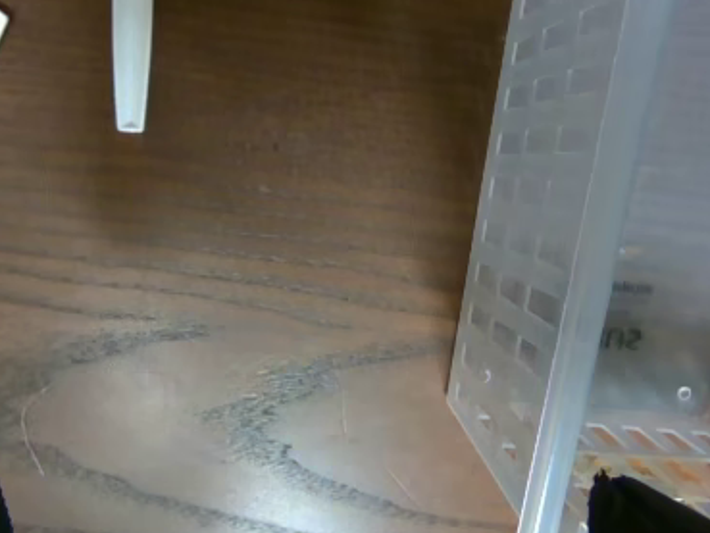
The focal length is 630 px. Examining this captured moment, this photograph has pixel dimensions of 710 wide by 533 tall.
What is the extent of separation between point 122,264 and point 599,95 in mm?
142

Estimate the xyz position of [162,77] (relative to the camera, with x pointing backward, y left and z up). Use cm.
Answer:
(-18.7, 5.9, 5.7)

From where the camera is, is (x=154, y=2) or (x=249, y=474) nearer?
(x=154, y=2)

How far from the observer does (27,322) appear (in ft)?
0.624

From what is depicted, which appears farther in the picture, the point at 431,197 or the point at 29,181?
the point at 431,197

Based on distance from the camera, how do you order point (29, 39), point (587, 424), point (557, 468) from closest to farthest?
point (557, 468) < point (29, 39) < point (587, 424)

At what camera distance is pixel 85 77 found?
0.182 meters

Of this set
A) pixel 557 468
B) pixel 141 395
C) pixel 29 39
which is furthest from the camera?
pixel 141 395

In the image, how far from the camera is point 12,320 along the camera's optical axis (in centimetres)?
18.9

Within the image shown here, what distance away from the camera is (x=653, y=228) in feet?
0.742

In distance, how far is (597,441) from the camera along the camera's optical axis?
0.218 m

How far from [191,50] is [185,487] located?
0.474 ft

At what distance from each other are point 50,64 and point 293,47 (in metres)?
0.073

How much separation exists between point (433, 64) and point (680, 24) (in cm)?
8.2

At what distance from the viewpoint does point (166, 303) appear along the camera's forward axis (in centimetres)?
19.8

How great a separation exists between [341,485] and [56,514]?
0.100 metres

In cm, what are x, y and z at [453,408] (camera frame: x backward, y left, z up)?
(-21.7, -3.3, -4.9)

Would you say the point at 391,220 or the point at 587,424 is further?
the point at 587,424

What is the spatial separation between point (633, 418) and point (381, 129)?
13.9 cm

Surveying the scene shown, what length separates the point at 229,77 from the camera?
0.627ft

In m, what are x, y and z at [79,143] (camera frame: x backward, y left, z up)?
(-0.185, 0.085, 0.038)

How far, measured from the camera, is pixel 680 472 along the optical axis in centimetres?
20.5

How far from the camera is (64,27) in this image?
0.587 feet
